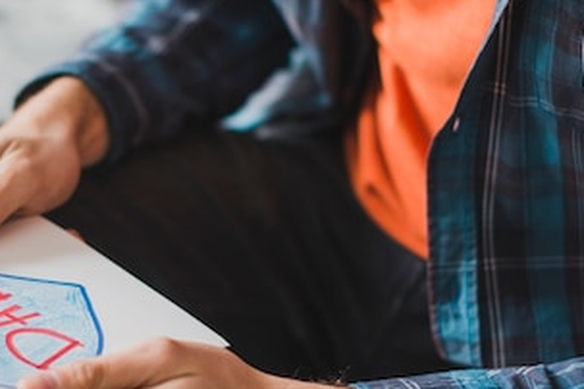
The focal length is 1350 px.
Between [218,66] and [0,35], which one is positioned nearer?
[218,66]

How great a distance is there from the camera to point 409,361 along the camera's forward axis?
103cm

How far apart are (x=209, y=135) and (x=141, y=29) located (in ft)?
0.34

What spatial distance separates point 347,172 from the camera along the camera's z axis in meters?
1.13

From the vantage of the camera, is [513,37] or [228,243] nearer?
[513,37]

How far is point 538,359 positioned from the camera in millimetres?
953

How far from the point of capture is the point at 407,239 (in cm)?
105

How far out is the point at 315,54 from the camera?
1083mm

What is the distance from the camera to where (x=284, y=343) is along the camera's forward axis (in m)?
1.06

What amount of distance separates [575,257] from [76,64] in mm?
417

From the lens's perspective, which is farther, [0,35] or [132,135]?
[0,35]

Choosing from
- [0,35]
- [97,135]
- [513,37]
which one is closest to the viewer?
[513,37]

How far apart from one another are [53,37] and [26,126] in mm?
424

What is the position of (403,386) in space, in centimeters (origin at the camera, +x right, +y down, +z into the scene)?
(7, 11, 80)

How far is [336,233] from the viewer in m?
1.10

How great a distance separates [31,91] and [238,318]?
246 millimetres

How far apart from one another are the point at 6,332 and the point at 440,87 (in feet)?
1.18

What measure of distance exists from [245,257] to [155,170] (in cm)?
10

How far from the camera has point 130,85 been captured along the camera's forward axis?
107 centimetres

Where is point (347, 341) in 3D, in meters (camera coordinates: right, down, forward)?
(0.04, 0.12, 1.09)

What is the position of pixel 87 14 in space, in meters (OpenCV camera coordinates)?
(-0.22, -0.19, 1.44)

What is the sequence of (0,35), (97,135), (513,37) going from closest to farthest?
(513,37) → (97,135) → (0,35)

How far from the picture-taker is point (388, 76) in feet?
3.34
